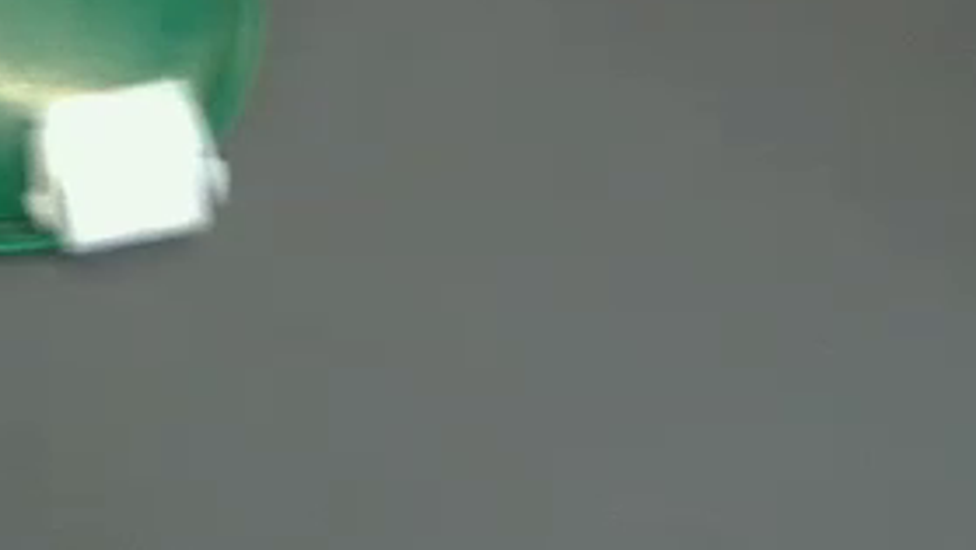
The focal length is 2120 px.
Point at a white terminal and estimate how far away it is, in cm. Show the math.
Position in the image: (127, 169)
Edge pixels: (29, 182), (215, 149)
Span in the image = √((215 − 29)² + (182 − 149)²) = 189 px
Actual span ≈ 3.1 cm
Depth = focal length × actual span / span in the image = 2120 × 3.1 / 189 = 34.8 cm
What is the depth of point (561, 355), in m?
0.363
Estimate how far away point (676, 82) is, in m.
0.365
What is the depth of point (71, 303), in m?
0.353
